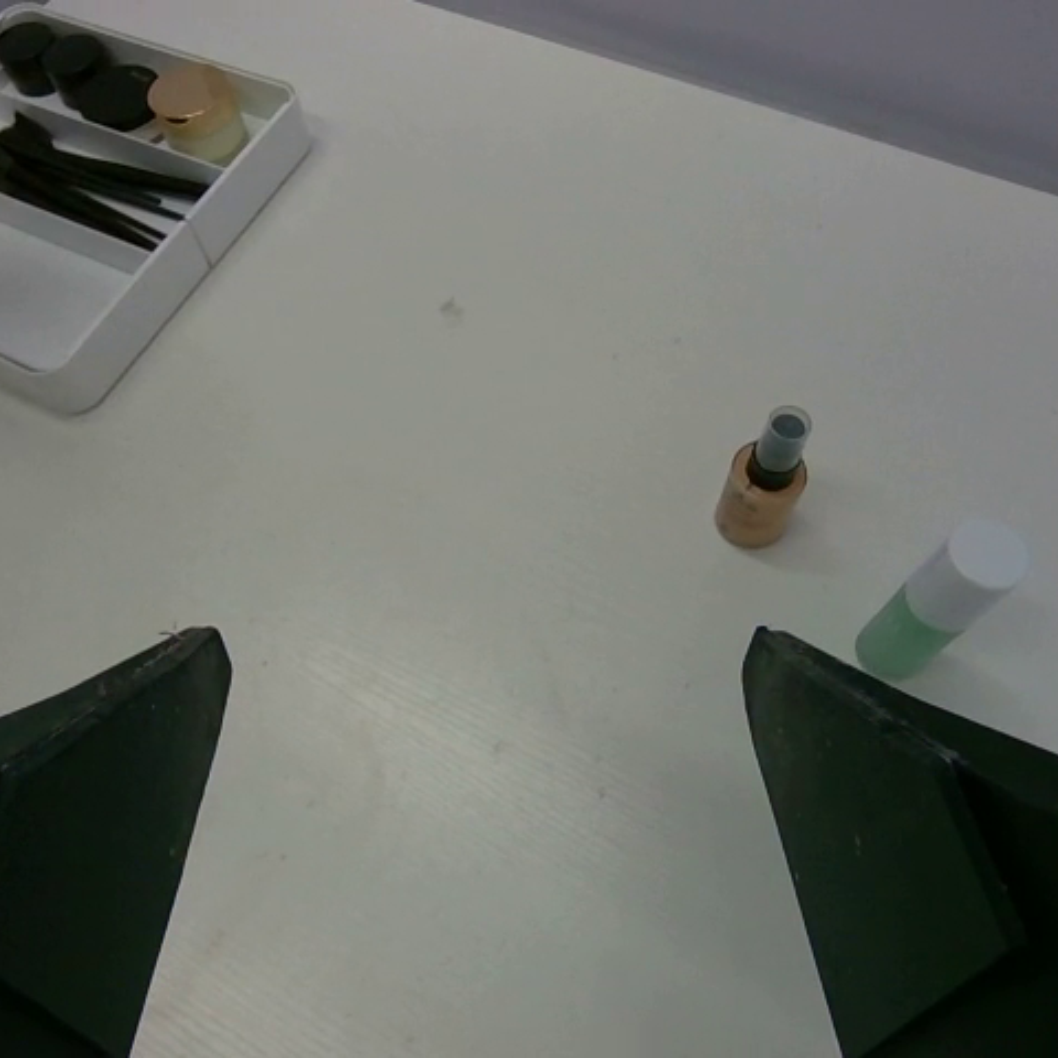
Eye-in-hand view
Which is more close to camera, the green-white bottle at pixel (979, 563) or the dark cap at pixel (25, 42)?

green-white bottle

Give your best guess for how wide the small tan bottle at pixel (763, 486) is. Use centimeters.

3.5

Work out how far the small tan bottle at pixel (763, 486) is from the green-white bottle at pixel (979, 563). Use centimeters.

10.8

